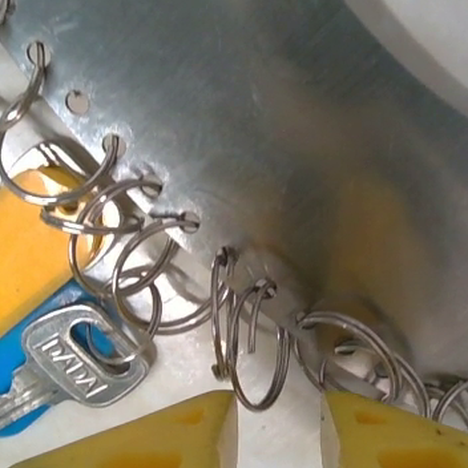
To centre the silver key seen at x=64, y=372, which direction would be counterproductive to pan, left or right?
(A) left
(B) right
B
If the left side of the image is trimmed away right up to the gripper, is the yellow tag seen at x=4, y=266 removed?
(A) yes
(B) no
A
